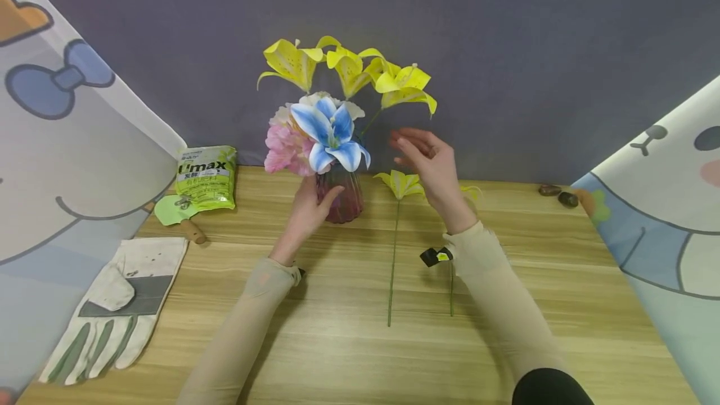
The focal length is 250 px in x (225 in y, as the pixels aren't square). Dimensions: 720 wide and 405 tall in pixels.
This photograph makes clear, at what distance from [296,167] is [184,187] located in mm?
377

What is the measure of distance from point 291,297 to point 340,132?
33.6cm

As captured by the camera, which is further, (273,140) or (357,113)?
(357,113)

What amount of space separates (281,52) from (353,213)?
12.90 inches

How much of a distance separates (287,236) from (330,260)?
5.36 inches

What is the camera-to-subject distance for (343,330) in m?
0.432

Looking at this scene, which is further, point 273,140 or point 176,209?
point 176,209

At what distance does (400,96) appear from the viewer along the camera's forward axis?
1.103ft

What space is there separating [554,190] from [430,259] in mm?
447

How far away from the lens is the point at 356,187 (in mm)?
522

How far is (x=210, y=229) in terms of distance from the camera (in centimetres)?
54.6

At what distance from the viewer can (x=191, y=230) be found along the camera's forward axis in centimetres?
52.7

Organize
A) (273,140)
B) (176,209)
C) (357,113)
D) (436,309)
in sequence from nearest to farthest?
(273,140)
(357,113)
(436,309)
(176,209)

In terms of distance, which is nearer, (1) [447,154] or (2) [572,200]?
(1) [447,154]

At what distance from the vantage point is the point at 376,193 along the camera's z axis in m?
0.613

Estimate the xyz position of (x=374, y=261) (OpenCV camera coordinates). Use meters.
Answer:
(0.025, 0.131, 0.510)

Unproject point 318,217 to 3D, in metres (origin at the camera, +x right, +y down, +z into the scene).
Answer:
(-0.074, 0.028, 0.424)

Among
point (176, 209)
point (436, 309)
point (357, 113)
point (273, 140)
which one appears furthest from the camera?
point (176, 209)

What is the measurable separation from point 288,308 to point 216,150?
0.455 meters

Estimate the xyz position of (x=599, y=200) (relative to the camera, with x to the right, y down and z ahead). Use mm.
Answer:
(549, -5, 586)

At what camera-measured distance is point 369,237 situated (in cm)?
54.1

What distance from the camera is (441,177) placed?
0.365m

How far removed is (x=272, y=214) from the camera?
0.579 meters
